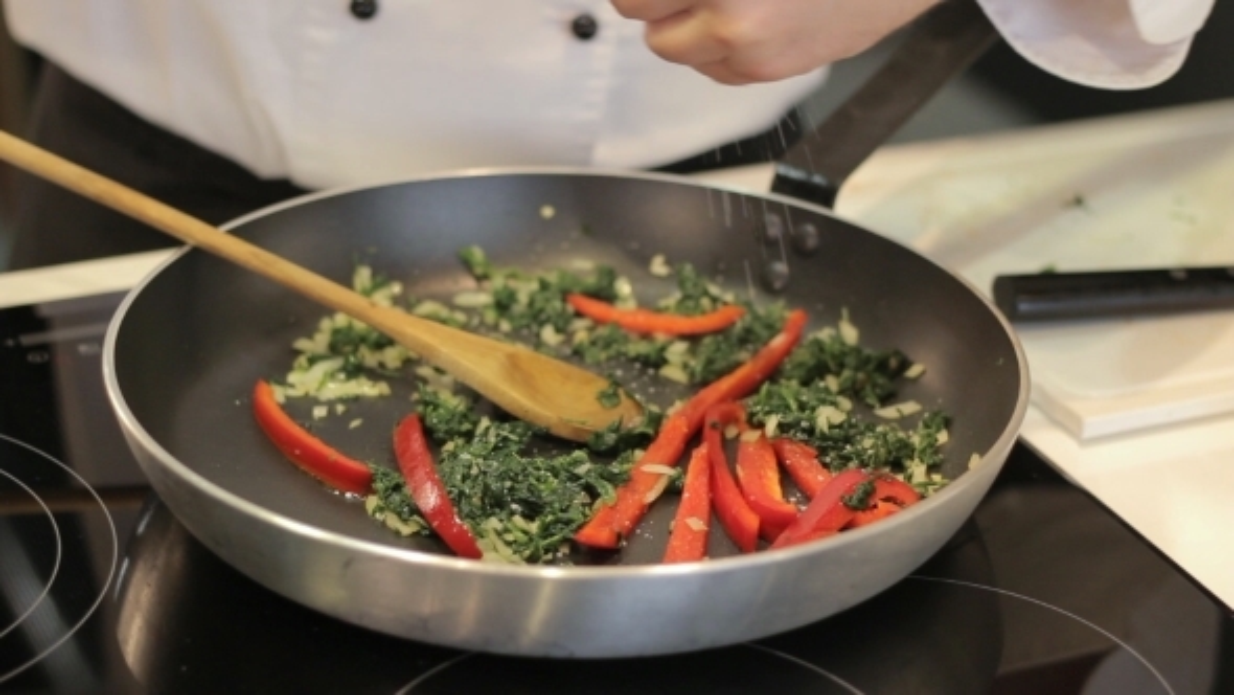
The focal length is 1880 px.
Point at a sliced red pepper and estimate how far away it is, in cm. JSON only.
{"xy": [682, 432], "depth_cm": 68.7}
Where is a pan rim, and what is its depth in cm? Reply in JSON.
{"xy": [505, 568], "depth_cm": 53.2}
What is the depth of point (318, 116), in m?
0.795
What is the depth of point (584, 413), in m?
0.695
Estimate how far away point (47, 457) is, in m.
0.657
